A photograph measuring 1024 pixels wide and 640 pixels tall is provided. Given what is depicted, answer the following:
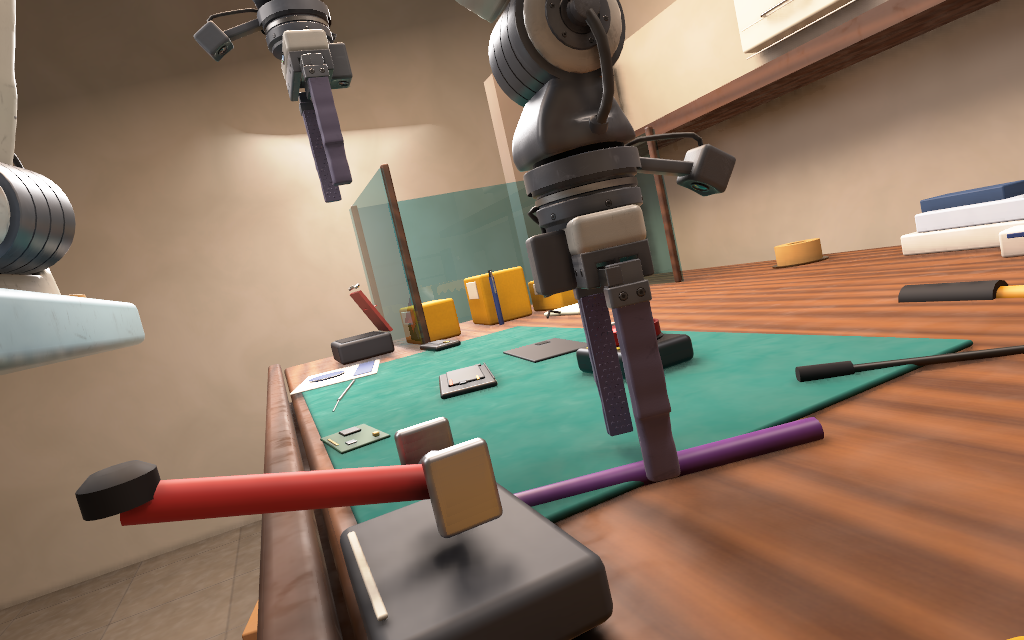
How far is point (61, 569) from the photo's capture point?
2414 mm

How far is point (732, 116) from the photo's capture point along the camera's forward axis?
1831 mm

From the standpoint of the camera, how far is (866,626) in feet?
0.67

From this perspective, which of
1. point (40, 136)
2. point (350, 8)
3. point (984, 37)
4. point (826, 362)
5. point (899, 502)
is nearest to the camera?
point (899, 502)

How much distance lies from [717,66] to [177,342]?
8.006 feet

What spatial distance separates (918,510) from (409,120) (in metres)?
3.01

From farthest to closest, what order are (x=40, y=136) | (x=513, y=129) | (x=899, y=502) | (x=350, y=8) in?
(x=350, y=8) → (x=40, y=136) → (x=513, y=129) → (x=899, y=502)

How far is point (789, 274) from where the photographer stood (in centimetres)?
123.1

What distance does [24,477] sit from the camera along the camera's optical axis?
2.37 metres

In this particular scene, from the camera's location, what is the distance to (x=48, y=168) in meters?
2.40

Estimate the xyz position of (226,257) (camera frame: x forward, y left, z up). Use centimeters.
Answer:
(264.9, 130.3, 28.5)

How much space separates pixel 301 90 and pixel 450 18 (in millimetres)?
886

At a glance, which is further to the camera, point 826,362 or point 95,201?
point 95,201

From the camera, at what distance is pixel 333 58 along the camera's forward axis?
58.5 centimetres

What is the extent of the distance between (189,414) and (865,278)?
8.689 feet

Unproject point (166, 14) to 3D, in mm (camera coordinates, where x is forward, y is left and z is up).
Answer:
(2556, 1521, 1345)

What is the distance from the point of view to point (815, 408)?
1.351 ft

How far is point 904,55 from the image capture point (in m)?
1.38

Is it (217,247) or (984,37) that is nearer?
(984,37)

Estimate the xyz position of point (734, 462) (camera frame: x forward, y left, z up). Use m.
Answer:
(0.362, -0.139, -0.089)

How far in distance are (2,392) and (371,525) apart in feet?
9.33

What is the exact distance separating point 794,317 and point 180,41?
2863 mm

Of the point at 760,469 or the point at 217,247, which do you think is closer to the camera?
the point at 760,469
